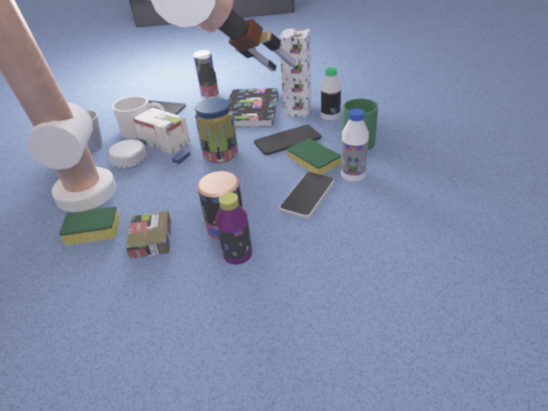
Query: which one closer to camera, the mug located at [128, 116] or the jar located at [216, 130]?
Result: the jar
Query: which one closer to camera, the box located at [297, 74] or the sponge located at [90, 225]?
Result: the sponge
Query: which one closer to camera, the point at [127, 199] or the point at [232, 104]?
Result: the point at [127, 199]
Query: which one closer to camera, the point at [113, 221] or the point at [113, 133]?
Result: the point at [113, 221]
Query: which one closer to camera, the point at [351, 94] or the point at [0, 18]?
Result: the point at [0, 18]
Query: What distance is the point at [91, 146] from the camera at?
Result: roughly 106.2cm
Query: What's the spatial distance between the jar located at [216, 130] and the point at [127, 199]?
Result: roughly 24.1cm
